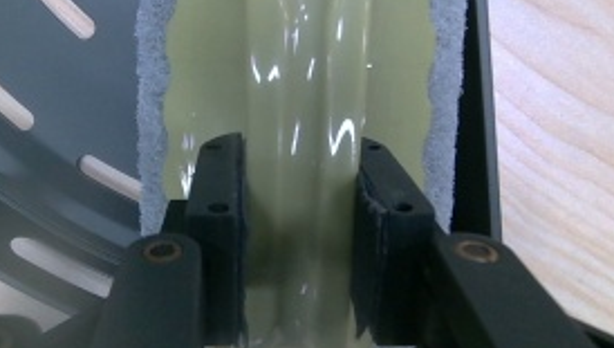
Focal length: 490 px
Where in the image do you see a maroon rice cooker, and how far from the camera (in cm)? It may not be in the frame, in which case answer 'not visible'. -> not visible
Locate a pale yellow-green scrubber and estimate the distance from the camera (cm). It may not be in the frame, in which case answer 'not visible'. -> (299,21), 8.3 centimetres
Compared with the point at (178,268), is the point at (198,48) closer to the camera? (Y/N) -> N.
